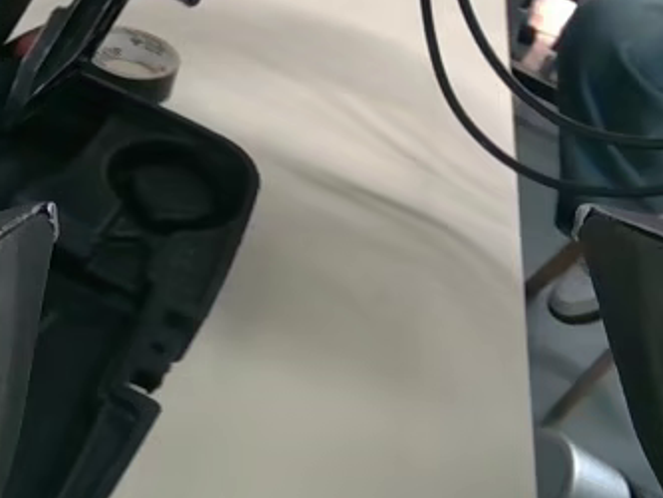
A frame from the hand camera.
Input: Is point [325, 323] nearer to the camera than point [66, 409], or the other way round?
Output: Point [66, 409]
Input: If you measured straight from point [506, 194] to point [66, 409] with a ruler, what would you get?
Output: ~26.6 centimeters
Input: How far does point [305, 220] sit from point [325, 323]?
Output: ~6.0 centimeters
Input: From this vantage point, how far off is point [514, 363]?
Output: ~33.1 centimeters
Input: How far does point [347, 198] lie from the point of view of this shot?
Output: ~37.1 centimeters
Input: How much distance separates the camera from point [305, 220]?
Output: ~34.9 centimeters
